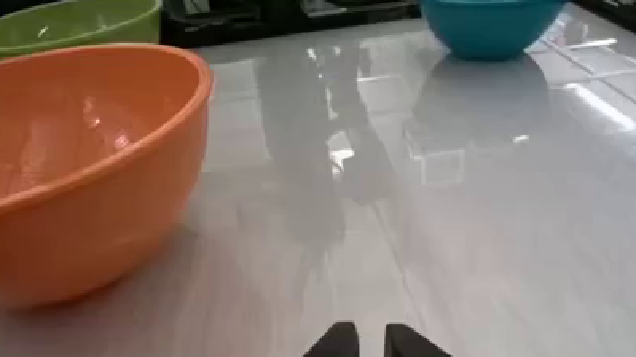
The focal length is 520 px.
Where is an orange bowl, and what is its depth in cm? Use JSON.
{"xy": [13, 172], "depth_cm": 36.0}
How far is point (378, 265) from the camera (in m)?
0.299
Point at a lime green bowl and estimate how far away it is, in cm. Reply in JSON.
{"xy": [34, 23], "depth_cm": 64.1}
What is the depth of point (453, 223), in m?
0.326
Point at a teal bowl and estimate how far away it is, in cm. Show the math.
Location: (491, 7)
Opposite edges: (423, 14), (558, 14)
Apparent size = 558 − 423 = 135 px
Physical size ≈ 13.4 cm
Depth = focal length × physical size ÷ apparent size = 520 × 13.4 ÷ 135 = 51.6 cm
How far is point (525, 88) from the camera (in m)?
0.486
